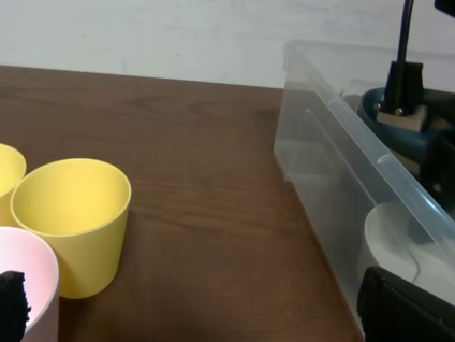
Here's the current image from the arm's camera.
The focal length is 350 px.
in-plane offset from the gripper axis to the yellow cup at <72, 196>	left: 8.9 cm and down: 7.1 cm
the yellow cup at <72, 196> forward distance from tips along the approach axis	16.4 cm
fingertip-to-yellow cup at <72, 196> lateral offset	left: 8.9 cm
